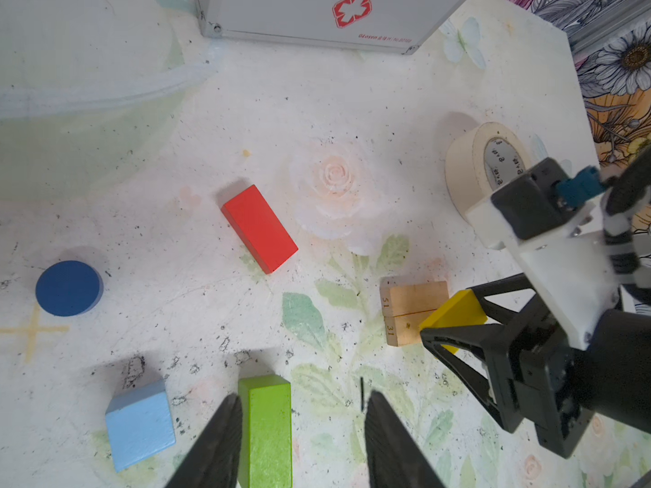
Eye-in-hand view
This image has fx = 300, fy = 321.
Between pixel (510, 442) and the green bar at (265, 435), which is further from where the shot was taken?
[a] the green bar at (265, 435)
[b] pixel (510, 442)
b
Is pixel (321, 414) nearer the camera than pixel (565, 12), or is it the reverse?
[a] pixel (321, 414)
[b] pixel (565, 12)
a
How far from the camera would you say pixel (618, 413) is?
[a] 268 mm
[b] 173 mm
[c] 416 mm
b
